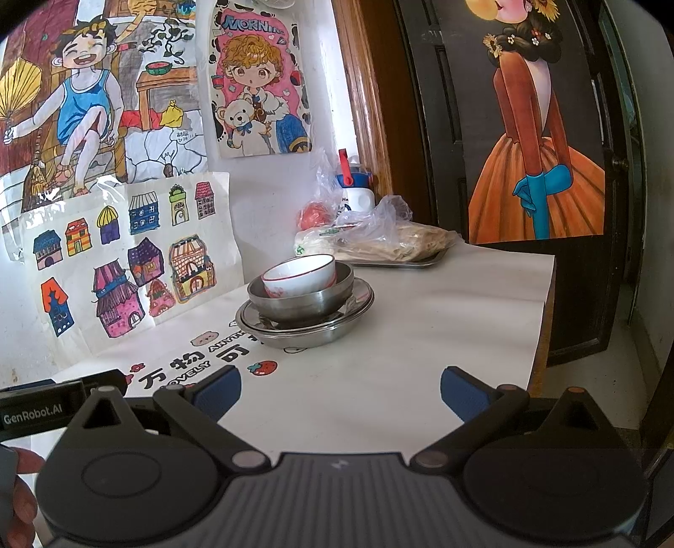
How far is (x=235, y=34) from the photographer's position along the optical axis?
0.454 metres

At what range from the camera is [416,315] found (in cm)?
36.4

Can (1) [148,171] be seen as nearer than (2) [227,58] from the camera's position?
Yes

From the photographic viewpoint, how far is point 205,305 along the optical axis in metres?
0.501

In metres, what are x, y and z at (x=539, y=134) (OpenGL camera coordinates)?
(0.646, 0.515, -0.767)

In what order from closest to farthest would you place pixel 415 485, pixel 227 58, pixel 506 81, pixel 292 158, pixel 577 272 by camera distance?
pixel 415 485
pixel 227 58
pixel 292 158
pixel 506 81
pixel 577 272

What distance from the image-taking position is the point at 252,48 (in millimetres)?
495

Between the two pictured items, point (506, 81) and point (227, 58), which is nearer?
point (227, 58)

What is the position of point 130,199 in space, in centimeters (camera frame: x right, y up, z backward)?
(-32.3, 14.3, -38.4)

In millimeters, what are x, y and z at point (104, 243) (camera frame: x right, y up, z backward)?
(-353, 73, -363)

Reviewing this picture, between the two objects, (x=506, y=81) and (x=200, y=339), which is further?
(x=506, y=81)

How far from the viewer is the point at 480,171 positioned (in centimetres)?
83.7

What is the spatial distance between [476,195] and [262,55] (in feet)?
2.355

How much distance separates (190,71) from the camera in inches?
16.13

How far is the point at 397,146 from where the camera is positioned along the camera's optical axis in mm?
715

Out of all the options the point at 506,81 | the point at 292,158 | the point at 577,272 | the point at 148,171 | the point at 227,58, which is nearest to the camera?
the point at 148,171

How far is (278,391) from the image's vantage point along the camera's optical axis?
0.879 ft

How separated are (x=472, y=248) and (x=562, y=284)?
68.0 centimetres

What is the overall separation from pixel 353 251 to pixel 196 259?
0.285 meters

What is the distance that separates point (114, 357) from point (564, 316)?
4.497 ft

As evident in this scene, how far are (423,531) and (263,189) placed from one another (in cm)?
63.1

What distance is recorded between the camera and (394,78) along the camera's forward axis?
2.220 ft

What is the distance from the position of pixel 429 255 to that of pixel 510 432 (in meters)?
0.494
